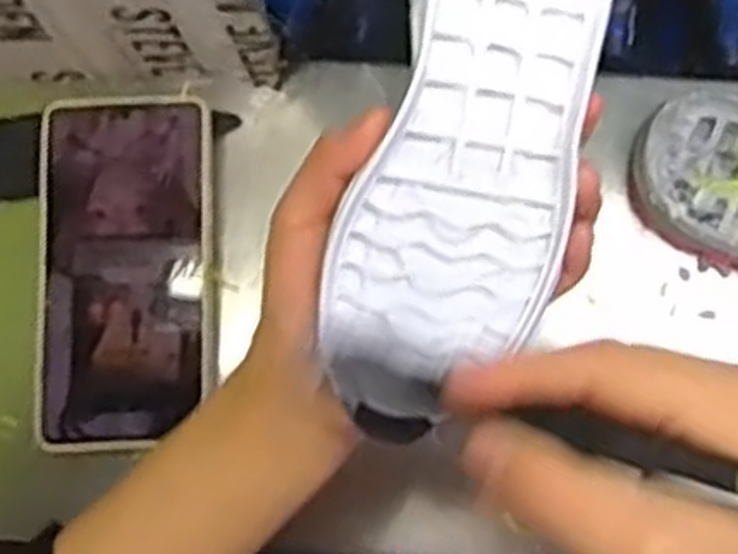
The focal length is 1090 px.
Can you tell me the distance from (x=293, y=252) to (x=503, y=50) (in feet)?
0.342

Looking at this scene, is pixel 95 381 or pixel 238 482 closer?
pixel 238 482

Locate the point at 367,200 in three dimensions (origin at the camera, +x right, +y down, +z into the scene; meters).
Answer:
(0.000, -0.027, 0.386)

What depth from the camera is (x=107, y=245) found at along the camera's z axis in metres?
0.545

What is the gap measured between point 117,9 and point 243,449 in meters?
0.214

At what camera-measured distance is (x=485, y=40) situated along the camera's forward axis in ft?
1.218

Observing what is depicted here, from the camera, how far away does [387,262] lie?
0.394 metres

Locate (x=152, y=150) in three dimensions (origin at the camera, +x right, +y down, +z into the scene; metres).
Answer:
(-0.103, -0.062, 0.546)

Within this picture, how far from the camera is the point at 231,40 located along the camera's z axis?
0.520 m

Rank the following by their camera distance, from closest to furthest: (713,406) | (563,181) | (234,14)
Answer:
(713,406) → (563,181) → (234,14)

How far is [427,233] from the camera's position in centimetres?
39.0

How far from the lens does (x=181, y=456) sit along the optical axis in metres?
0.418

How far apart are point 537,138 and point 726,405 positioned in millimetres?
132

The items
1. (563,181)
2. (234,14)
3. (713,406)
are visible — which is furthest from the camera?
(234,14)

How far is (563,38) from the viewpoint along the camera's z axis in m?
0.373

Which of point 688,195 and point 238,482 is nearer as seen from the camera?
point 238,482

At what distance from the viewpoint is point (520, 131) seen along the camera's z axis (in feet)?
1.241

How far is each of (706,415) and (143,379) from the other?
31.6 centimetres

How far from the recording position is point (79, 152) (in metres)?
0.550

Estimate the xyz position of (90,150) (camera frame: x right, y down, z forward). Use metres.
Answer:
(-0.132, -0.062, 0.550)

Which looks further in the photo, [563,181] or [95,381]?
[95,381]

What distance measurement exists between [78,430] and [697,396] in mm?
335

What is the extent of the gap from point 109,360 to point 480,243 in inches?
8.87
